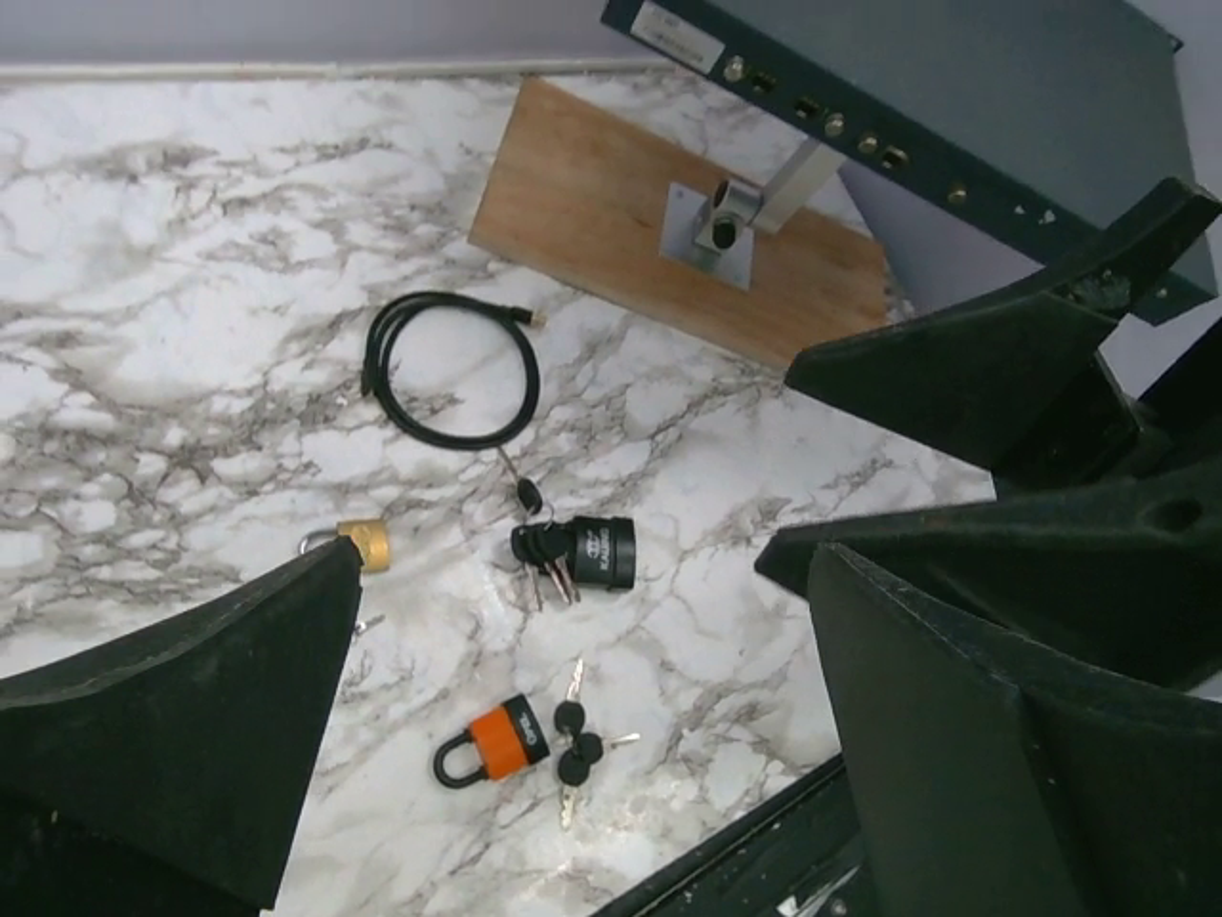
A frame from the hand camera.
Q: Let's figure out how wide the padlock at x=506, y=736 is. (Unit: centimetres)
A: 4.1 cm
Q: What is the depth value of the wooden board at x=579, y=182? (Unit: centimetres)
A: 71.3 cm
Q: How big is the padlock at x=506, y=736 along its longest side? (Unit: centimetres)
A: 7.4 cm
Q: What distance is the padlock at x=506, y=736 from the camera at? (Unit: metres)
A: 0.493 m
